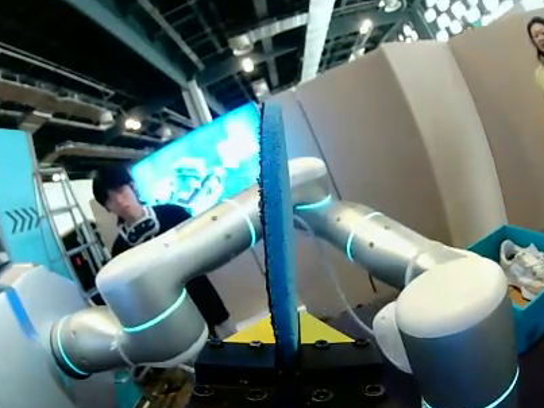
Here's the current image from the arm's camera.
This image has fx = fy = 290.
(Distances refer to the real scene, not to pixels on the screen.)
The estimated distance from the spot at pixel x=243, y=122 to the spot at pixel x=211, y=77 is 5.03 meters.
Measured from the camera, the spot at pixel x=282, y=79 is 7.04 meters away.
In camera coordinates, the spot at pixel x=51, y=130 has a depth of 4.48 meters.
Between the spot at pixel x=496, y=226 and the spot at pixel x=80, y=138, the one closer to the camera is the spot at pixel x=496, y=226.
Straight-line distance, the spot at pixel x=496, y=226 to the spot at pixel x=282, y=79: 6.51 meters.
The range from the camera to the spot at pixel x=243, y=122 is 1.69 meters.
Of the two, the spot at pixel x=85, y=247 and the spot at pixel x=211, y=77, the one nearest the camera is the spot at pixel x=85, y=247.
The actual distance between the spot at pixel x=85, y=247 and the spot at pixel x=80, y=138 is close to 4.55 meters.
